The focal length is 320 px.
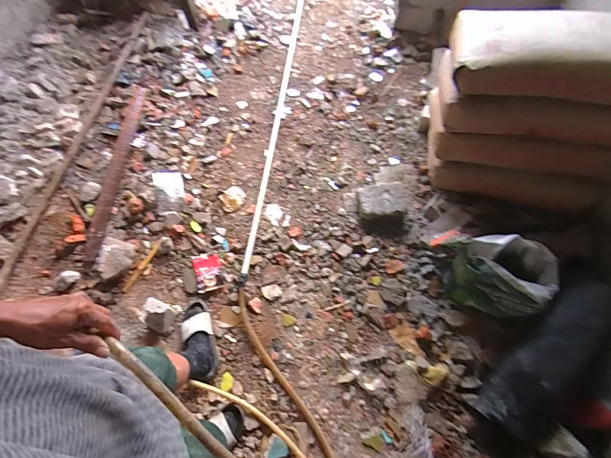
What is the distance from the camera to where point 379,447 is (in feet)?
3.37

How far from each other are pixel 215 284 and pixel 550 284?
119.5 centimetres

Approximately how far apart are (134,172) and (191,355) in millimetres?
938

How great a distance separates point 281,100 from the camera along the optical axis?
1.81 meters

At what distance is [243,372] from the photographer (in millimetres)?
1126

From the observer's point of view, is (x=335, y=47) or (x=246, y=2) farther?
(x=246, y=2)

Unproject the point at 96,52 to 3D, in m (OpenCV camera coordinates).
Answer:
(-1.295, -1.092, 1.961)

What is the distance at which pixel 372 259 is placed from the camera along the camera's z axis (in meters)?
1.31

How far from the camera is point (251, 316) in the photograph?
3.984 ft

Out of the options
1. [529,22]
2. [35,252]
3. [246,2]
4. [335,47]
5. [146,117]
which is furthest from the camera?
[246,2]

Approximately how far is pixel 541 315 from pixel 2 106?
8.823ft

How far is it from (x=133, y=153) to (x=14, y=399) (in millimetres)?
1508

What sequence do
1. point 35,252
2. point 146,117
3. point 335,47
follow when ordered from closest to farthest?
point 35,252
point 146,117
point 335,47

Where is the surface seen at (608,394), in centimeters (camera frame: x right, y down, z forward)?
(98.6, 53.7, 103.1)

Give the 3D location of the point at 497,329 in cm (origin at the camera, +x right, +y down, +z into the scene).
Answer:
(70.2, 36.9, 115.9)

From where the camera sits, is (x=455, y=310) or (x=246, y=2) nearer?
(x=455, y=310)

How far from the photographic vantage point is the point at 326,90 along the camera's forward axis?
1844 millimetres

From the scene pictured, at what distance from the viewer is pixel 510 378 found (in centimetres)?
104.1

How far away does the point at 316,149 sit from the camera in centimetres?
162.8

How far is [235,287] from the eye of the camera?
1254mm

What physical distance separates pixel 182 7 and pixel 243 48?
0.59 meters

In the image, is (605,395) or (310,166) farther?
(310,166)

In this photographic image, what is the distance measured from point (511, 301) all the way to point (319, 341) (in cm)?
68.0
